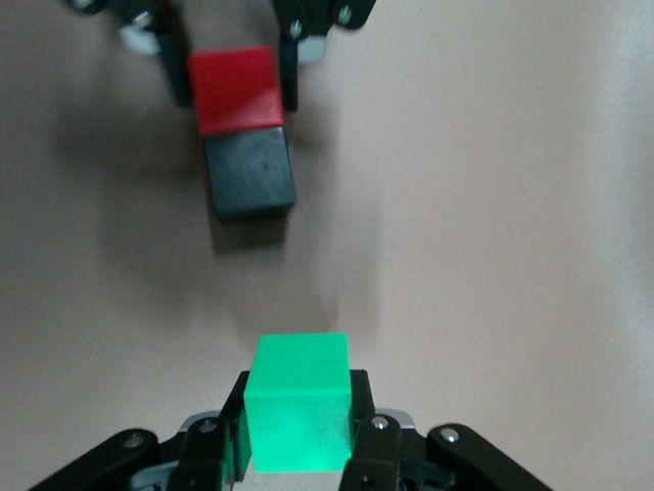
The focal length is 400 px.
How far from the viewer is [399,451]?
102 millimetres

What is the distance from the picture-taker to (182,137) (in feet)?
0.637

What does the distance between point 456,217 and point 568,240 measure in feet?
0.238

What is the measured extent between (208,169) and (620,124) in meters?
0.246

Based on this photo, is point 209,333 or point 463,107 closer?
point 209,333

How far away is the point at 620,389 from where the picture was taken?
23.1 cm

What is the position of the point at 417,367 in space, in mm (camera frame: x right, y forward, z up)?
(47, 209, -64)

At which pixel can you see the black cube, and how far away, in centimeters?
(248, 173), 16.3 centimeters

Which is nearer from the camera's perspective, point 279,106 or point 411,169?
point 279,106

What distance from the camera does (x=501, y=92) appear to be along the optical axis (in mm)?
227

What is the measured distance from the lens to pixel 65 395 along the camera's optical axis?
17.9 centimetres

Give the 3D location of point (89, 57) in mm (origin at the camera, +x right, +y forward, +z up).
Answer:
(-115, 188, 91)

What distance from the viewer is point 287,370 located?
135 millimetres

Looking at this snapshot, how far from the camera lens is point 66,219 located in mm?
183

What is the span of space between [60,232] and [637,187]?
321mm

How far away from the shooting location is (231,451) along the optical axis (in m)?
0.116

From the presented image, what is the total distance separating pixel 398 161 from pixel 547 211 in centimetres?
9.4

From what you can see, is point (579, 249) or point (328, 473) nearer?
point (328, 473)
